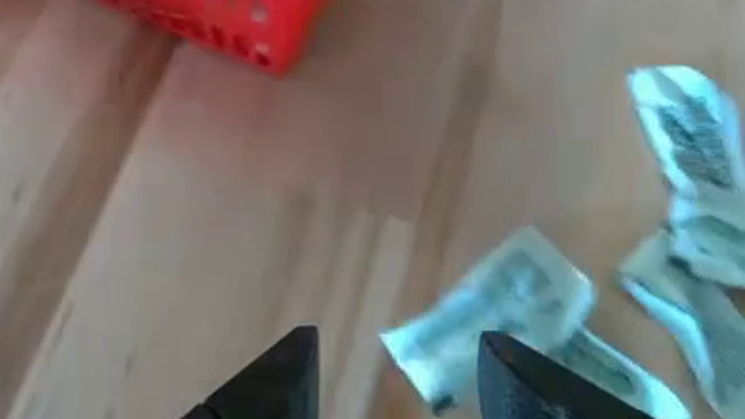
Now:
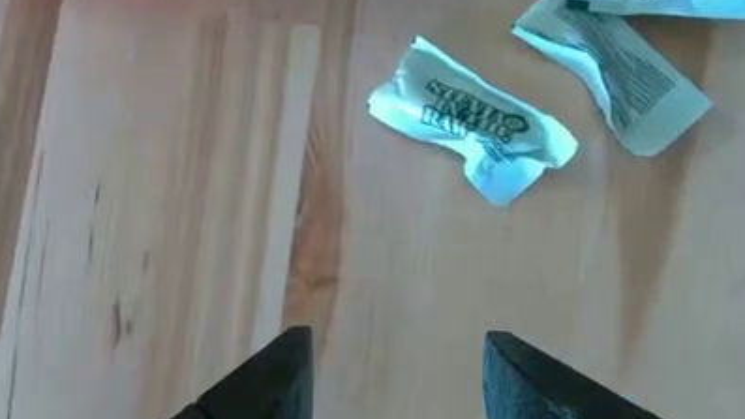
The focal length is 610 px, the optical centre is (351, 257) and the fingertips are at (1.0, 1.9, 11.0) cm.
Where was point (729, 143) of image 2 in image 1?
out of view
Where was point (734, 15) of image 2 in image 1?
out of view
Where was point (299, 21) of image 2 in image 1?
[392, 215]
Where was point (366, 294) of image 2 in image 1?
out of view
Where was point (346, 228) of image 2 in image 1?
out of view
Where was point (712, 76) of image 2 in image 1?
out of view
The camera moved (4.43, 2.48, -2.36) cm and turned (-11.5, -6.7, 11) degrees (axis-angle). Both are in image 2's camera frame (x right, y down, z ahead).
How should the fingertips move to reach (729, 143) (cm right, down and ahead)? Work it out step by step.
In image 1: out of view, so can't triangulate
Estimated depth ≈ 18.8 cm
Right of the camera ≈ 11.8 cm
Down from the camera ≈ -3.5 cm
Offset = (right, down, depth) − fingertips = (11.8, -3.5, 18.8) − (1.0, 1.9, 11.0) = (10.8, -5.4, 7.8) cm
If I closed now, would that point be between the fingertips? no
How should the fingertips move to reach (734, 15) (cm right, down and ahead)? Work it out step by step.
In image 1: out of view, so can't triangulate
Estimated depth ≈ 18.4 cm
Right of the camera ≈ 11.7 cm
Down from the camera ≈ -7.4 cm
Offset = (right, down, depth) − fingertips = (11.7, -7.4, 18.4) − (1.0, 1.9, 11.0) = (10.7, -9.3, 7.4) cm
If I closed now, would that point be between the fingertips? no
